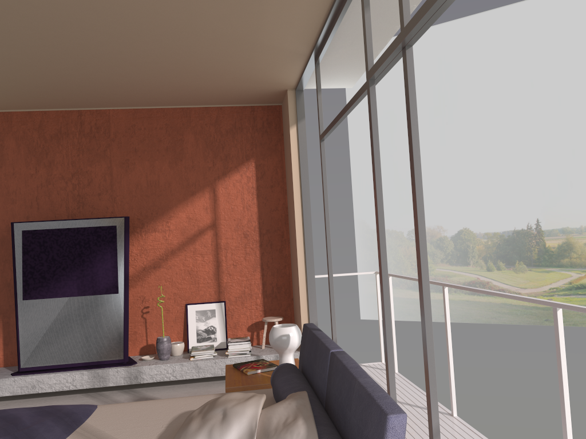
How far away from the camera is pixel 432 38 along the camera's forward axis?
2183 cm

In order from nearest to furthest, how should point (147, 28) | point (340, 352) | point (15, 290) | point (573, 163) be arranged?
point (340, 352), point (147, 28), point (15, 290), point (573, 163)

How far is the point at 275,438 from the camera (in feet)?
6.12

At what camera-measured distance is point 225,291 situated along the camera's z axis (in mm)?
5989

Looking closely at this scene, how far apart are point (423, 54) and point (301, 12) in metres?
20.0

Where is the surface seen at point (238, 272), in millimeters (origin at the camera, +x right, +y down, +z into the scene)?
(-642, 628, 6023)

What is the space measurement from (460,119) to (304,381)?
67.0ft

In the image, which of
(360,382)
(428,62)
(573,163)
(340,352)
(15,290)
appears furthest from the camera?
(428,62)

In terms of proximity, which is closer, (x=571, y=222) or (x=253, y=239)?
(x=253, y=239)

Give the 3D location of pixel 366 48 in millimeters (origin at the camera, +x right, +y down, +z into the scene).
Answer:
(424, -988, 2926)

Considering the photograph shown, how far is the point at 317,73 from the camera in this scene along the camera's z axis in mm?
4642

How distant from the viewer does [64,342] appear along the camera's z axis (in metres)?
5.28

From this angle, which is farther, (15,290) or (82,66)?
(15,290)

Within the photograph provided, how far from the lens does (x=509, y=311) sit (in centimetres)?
2014

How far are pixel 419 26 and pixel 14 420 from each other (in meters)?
2.85

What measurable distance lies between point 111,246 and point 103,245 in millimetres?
90

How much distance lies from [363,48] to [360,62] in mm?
354

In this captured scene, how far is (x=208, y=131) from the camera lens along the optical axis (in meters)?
6.06

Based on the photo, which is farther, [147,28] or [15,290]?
[15,290]

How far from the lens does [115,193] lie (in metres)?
5.88

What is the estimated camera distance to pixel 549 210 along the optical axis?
19.4m

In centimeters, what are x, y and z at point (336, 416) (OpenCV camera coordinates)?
(18, 81, 209)

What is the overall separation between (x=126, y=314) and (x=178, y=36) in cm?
296
